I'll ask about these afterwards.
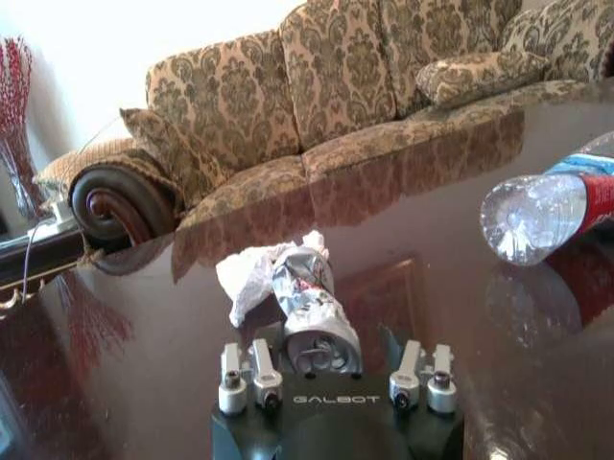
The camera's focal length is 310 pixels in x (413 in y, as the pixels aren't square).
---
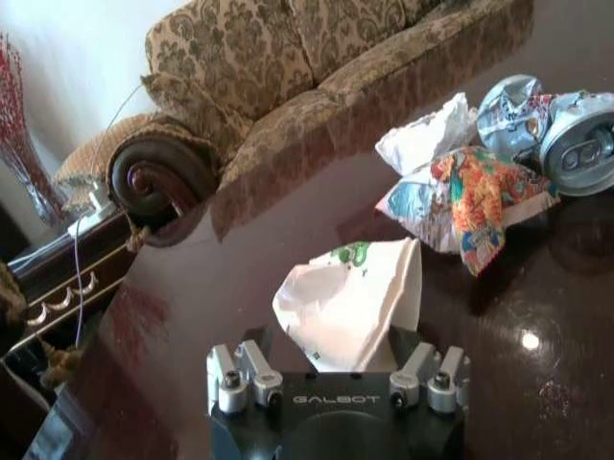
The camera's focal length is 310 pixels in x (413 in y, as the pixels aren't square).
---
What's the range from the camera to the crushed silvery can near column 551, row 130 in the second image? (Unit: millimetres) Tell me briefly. About 232 millimetres from the camera.
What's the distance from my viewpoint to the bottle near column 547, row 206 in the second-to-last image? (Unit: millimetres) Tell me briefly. 253 millimetres or so.
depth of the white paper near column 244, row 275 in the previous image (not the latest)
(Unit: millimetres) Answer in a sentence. The depth is 311 millimetres.
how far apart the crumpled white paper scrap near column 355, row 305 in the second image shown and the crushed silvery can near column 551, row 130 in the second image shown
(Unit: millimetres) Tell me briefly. About 181 millimetres, straight-line.
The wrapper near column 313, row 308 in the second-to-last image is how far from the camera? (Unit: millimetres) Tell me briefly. 220 millimetres.
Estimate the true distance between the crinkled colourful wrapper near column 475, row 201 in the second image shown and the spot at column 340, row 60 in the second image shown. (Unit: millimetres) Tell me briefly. About 1474 millimetres.
